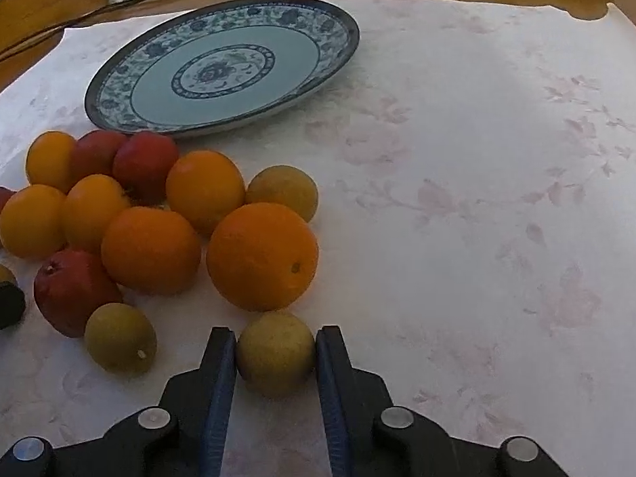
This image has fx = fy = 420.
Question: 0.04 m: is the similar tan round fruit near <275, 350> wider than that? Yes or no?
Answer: no

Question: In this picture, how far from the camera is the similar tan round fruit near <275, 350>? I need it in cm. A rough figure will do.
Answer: 11 cm

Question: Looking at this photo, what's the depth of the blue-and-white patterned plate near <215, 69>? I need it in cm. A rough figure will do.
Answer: 25 cm

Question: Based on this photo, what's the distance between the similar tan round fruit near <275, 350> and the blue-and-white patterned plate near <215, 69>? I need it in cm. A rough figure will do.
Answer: 20 cm

